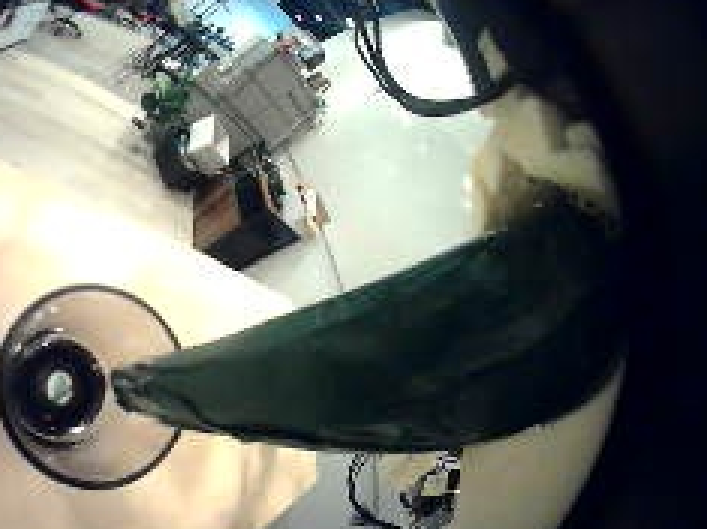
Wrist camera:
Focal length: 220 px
Check: the point at [242, 166] nearer than 1 meter to camera?

no

Is the point at [157, 136] or is the point at [130, 284] the farther one from the camera?

the point at [157, 136]

How far apart, point to point, are the point at [428, 229] and the point at [272, 118]?

1.60 meters

The point at [272, 118] is how far from the camera?

1.83 meters

Estimate how far from the lens the point at [160, 133] is.

1.29 meters

What's the distance from my viewpoint to the point at [428, 229]?

1.48 meters

I want to know how far the point at [239, 458] is from the point at [160, 133].

2.26 meters

